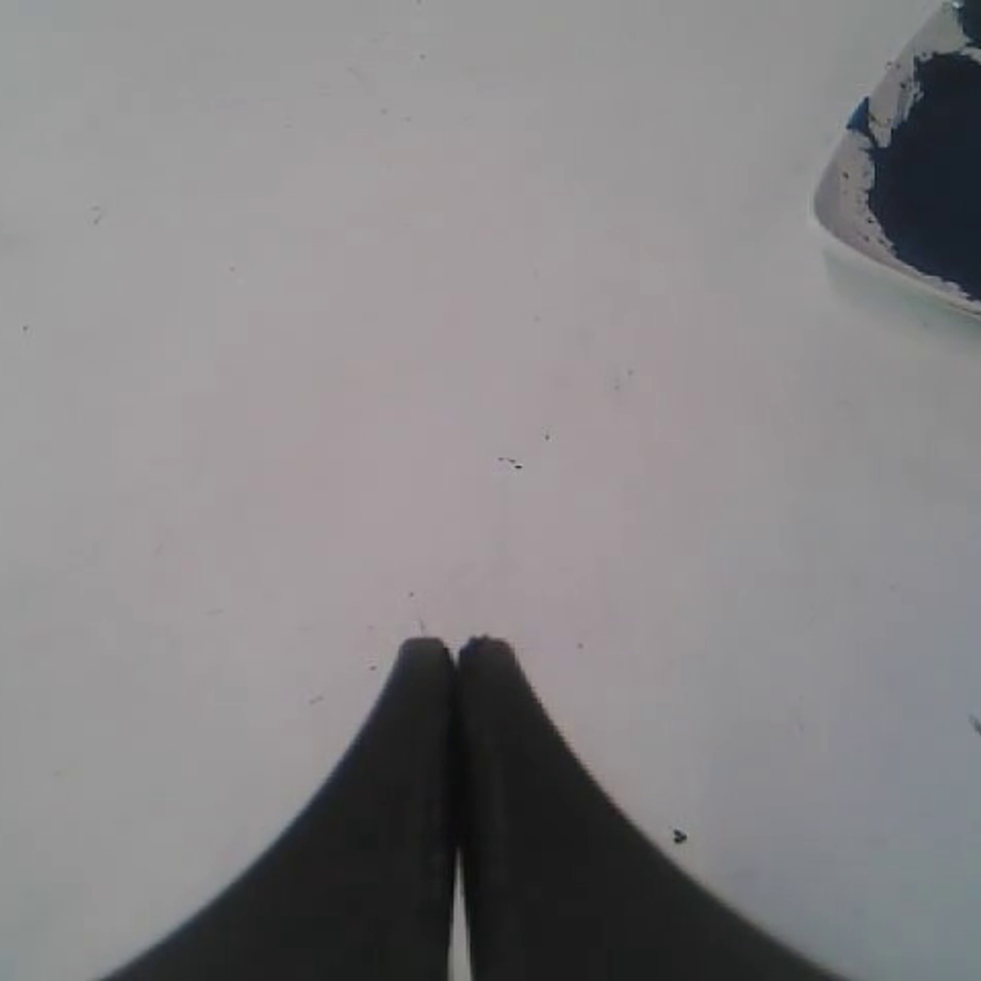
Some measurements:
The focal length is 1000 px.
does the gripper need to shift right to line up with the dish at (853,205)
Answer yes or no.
yes

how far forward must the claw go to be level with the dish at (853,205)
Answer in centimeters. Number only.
28.5

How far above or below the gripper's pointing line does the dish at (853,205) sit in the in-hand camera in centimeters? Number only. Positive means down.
-2.3

